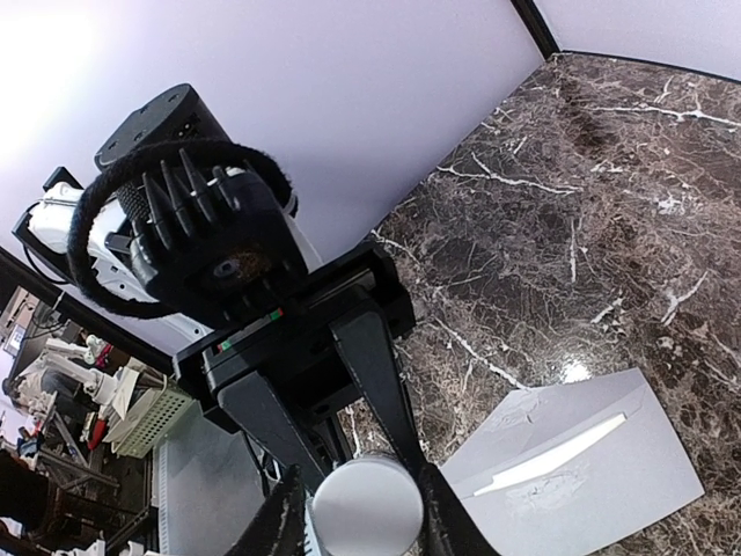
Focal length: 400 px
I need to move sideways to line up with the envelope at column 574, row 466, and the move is 17.9 cm right.
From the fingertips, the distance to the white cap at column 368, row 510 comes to 1.8 cm.
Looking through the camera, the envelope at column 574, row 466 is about 27.3 cm away.
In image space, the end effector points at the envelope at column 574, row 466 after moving down.
